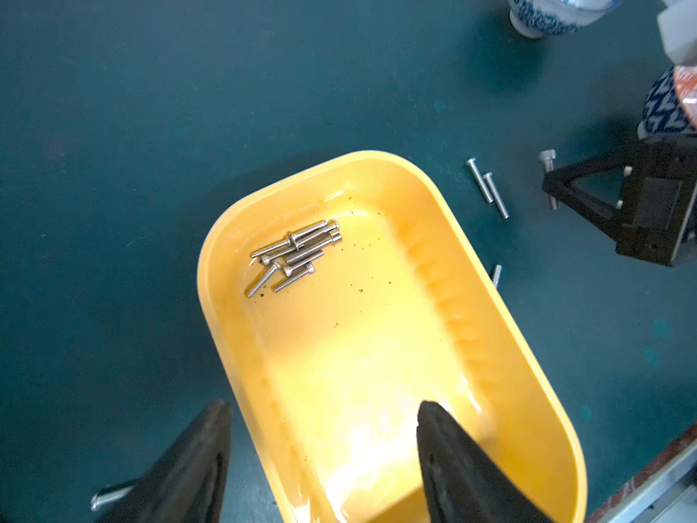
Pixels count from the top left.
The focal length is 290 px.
Operator: Lateral shift needed to align the end effector with the storage box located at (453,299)? Report lengths in cm. Digits only. Positive means right.
Robot: 9.2
Operator: In the direction the fingers point, how far is the storage box ahead of the jaws? Report lengths in cm. Digits only.
Robot: 11.1
